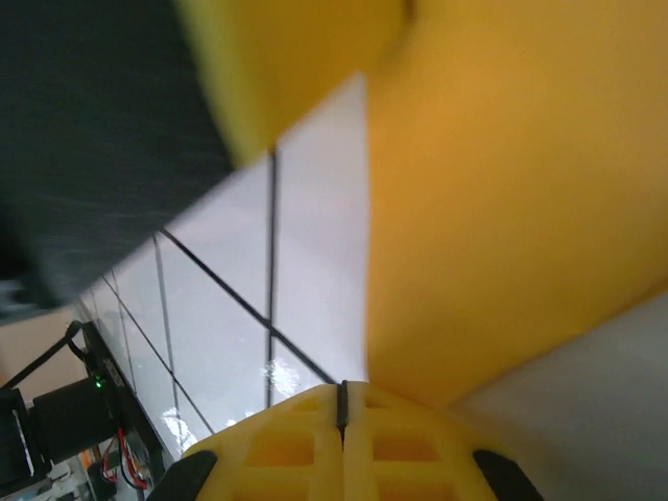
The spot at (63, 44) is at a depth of 5 centimetres.
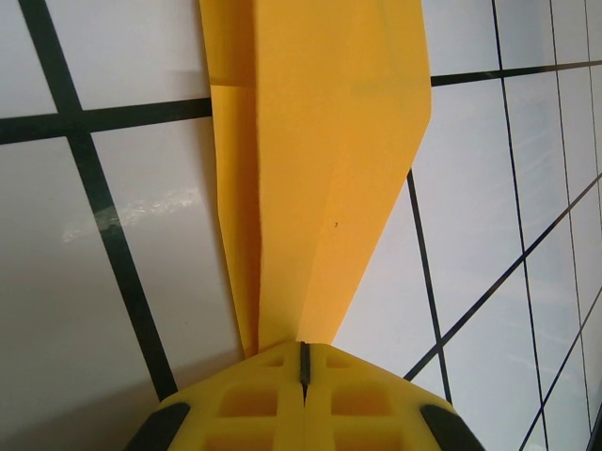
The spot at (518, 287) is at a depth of 20 centimetres.
